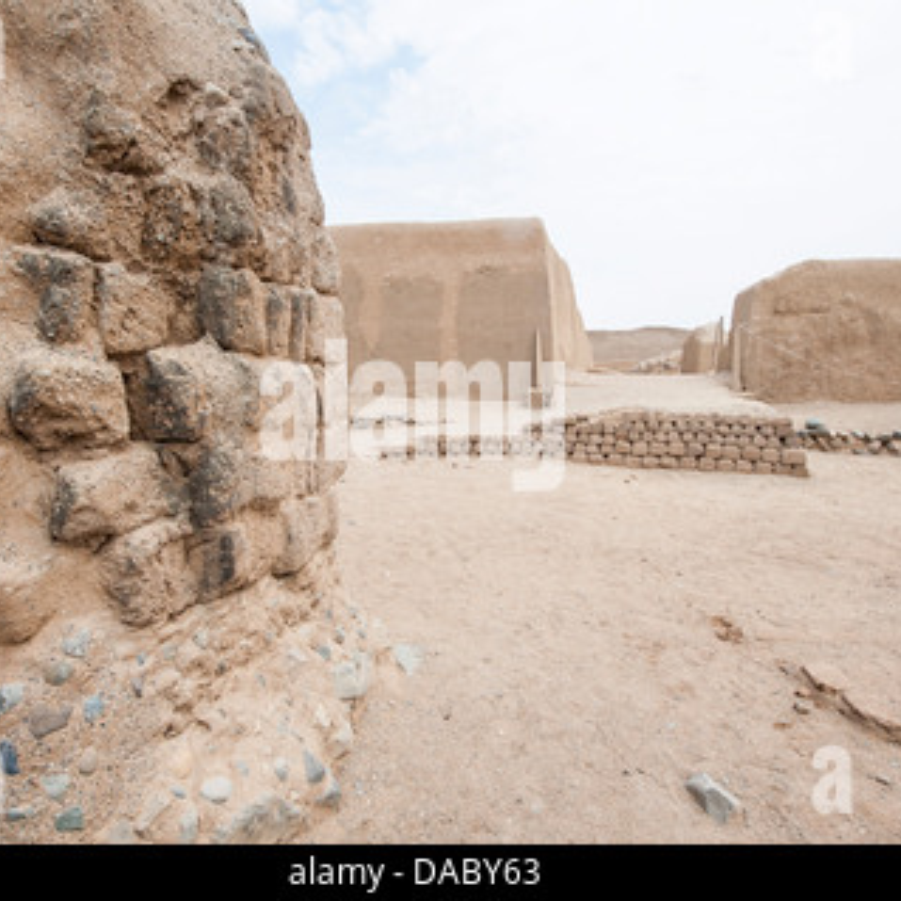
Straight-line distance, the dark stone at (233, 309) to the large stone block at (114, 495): 40 centimetres.
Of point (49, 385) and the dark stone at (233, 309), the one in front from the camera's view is point (49, 385).
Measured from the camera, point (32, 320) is 107 centimetres away.
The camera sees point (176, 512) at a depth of 124 centimetres.
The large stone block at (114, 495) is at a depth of 113 centimetres.
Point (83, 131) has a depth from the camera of 111 centimetres.
